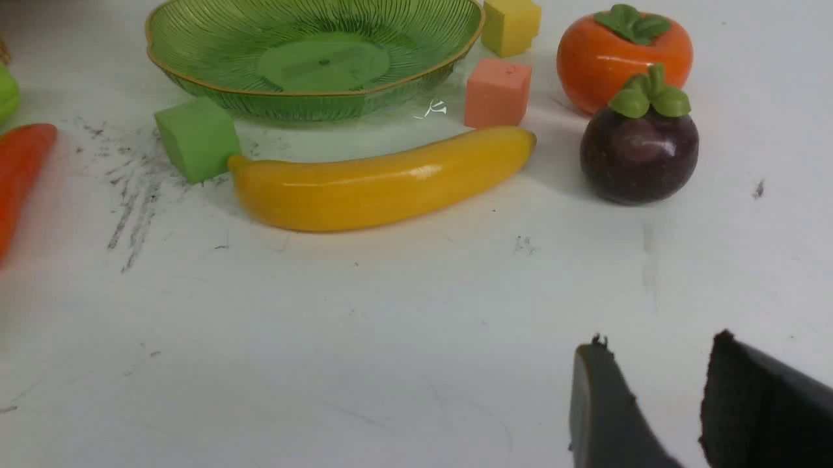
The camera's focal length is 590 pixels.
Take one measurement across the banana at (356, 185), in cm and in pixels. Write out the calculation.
Actual size ≈ 16.4 cm
Edges: (238, 198), (522, 167)
Apparent size = √((522 - 238)² + (198 - 167)²) = 286 px
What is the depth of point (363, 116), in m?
0.416
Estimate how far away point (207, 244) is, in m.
0.320
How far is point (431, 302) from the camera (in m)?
0.288
